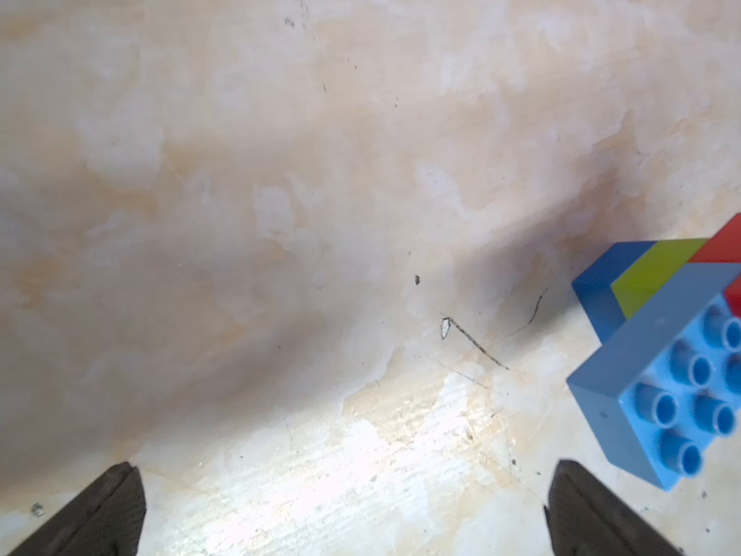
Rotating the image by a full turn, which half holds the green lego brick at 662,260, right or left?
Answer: right
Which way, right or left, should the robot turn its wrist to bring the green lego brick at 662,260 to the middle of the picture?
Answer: right
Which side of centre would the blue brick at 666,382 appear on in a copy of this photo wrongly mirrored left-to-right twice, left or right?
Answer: right
